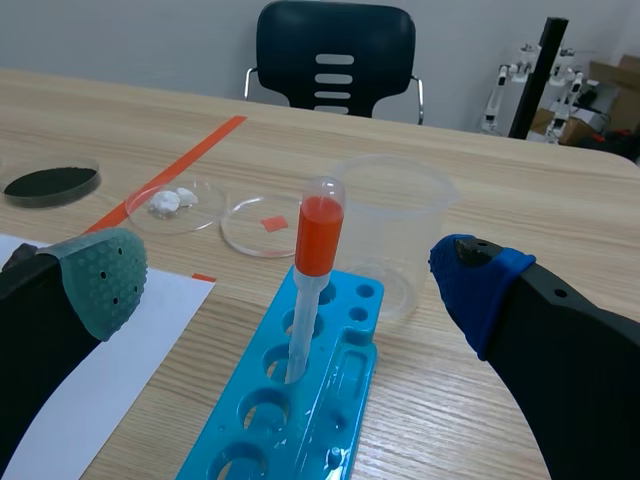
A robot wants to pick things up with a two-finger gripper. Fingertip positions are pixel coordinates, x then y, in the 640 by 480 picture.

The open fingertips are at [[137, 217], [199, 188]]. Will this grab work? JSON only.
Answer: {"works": true}

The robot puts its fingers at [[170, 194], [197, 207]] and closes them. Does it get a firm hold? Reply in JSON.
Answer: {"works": true}

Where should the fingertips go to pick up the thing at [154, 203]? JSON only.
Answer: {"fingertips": [[151, 221], [195, 189]]}

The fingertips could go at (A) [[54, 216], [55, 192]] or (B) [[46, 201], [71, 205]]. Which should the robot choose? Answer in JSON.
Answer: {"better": "A", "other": "slips"}

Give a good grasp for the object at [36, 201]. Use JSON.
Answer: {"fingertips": [[60, 216], [62, 189]]}

